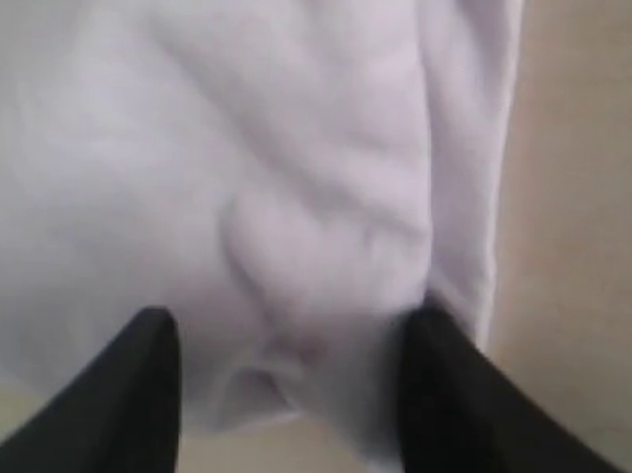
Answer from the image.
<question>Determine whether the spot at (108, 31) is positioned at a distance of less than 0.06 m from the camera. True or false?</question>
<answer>False</answer>
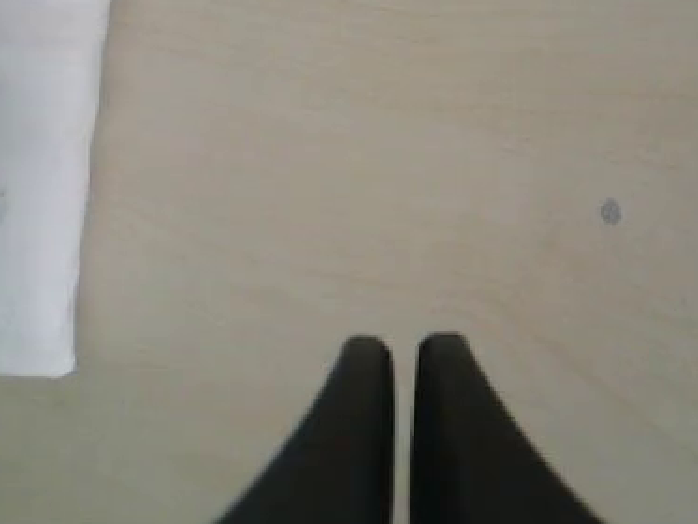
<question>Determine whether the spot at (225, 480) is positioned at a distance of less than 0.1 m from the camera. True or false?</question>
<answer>False</answer>
